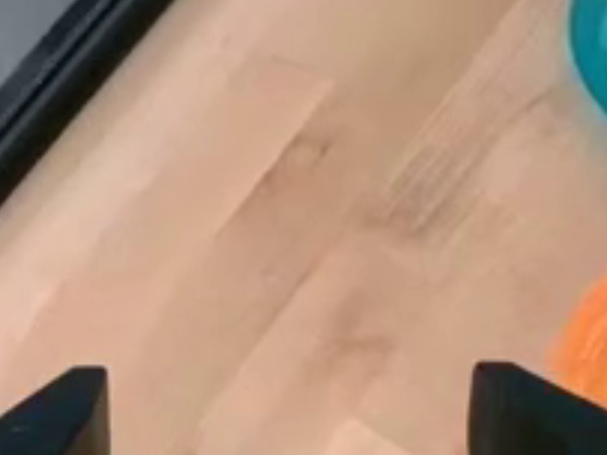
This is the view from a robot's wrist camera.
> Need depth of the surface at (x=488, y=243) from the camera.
35.8 cm
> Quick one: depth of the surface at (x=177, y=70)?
46.2 cm
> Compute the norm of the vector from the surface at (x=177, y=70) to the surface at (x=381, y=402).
20.2 cm
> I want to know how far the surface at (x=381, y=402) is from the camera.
34.0 cm
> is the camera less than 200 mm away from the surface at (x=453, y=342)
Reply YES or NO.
NO
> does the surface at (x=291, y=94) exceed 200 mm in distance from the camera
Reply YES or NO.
YES
